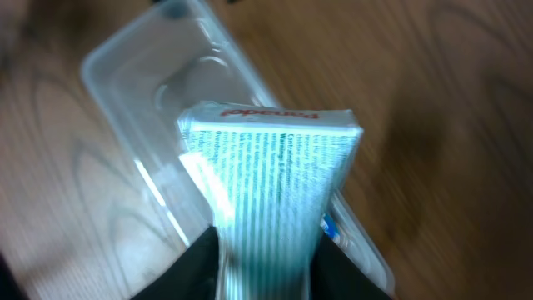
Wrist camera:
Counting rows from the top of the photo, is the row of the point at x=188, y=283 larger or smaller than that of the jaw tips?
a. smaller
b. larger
b. larger
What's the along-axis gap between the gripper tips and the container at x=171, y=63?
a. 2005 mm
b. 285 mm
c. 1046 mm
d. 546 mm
b. 285 mm
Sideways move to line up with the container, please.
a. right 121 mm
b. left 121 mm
b. left 121 mm
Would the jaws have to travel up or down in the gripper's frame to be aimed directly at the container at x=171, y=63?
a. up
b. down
a. up
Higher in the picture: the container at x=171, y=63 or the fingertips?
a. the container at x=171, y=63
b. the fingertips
a. the container at x=171, y=63
